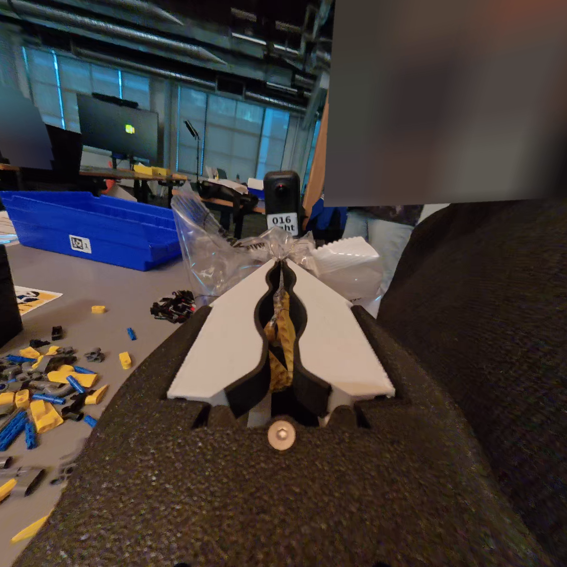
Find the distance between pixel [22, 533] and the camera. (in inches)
5.4 inches

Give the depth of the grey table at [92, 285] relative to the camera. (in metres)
0.406 metres

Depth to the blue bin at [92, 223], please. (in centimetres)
45.2 centimetres

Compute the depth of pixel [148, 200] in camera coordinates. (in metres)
4.377 metres

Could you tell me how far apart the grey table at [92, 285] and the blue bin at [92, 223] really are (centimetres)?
13.1 centimetres

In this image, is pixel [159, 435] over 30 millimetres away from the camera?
Yep

